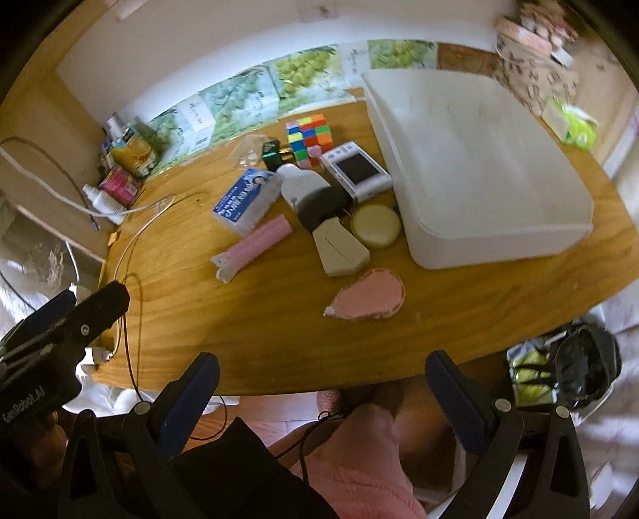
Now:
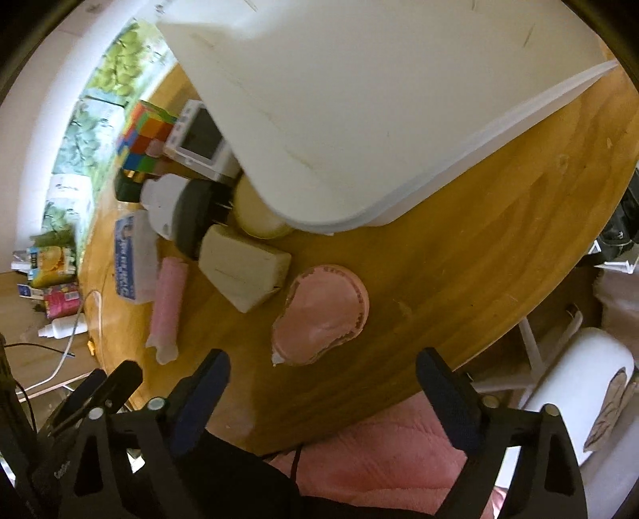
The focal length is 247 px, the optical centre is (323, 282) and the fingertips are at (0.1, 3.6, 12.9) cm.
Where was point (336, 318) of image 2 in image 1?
[383, 300]
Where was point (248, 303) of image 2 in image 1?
[334, 269]
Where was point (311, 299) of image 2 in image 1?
[375, 284]
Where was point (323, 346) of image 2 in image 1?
[367, 313]
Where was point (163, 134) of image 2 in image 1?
[325, 147]
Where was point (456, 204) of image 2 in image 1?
[466, 278]
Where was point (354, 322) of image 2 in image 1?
[392, 307]
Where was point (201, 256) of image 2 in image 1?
[318, 229]
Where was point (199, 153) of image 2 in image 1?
[347, 175]
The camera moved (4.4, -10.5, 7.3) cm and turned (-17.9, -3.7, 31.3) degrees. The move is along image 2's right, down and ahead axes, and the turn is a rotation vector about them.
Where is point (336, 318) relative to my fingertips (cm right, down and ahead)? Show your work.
In image 1: (383, 300)
Lens distortion: small
With the camera's turn undone = (383, 300) rotated by (17.9, 3.7, -31.3) degrees = (382, 184)
Parallax in y = 184 - 318 = -134 px
Pixels from centre = 184 - 282 = -98 px
Depth = (focal length · move down - pixels from centre · move ahead) / parallax = (247 · (-10.5) - (-98) · 7.3) / (-134) = (-2593.5 - (-715.4)) / (-134) = -1878.1 / (-134) = 14.0 cm
Right of the camera = (x - centre x) · depth / focal length = (336 - 323) · 14.0 / 247 = 0.7 cm
Down from the camera = (y - centre y) · depth / focal length = (318 - 282) · 14.0 / 247 = 2.0 cm
From the fingertips = (right, down, depth) - fingertips = (0.7, 2.0, 14.0) - (0.1, 3.6, 12.9) = (0.6, -1.6, 1.1) cm
Is that point where the fingertips would close? maybe
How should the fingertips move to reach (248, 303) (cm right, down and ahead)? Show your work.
In image 1: (334, 269)
Lens distortion: small
With the camera's turn undone = (334, 269) rotated by (17.9, 3.7, -31.3) degrees = (320, 183)
Parallax in y = 183 - 303 = -120 px
Pixels from centre = 183 - 282 = -99 px
Depth = (focal length · move down - pixels from centre · move ahead) / parallax = (247 · (-10.5) - (-99) · 7.3) / (-120) = (-2593.5 - (-722.7)) / (-120) = -1870.8 / (-120) = 15.6 cm
Right of the camera ≈ -4.9 cm
Down from the camera ≈ 1.4 cm
From the fingertips = (right, down, depth) - fingertips = (-4.9, 1.4, 15.6) - (0.1, 3.6, 12.9) = (-5.0, -2.2, 2.7) cm
Is that point where the fingertips would close? no
